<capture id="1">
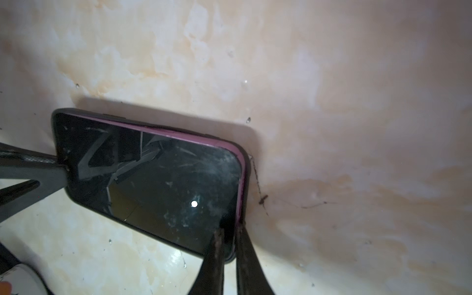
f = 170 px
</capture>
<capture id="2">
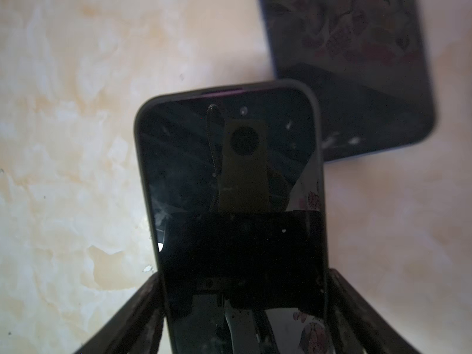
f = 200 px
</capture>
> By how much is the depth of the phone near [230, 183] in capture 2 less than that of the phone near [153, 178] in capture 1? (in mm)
25 mm
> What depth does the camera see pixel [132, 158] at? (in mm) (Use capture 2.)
approximately 138 mm
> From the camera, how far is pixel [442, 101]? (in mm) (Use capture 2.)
approximately 93 mm
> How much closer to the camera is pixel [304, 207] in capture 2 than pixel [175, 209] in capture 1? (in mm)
25 mm
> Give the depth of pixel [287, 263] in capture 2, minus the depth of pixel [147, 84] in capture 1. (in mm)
-29 mm
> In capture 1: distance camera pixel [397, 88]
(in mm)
approximately 70 mm
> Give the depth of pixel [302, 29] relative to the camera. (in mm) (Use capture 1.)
approximately 78 mm
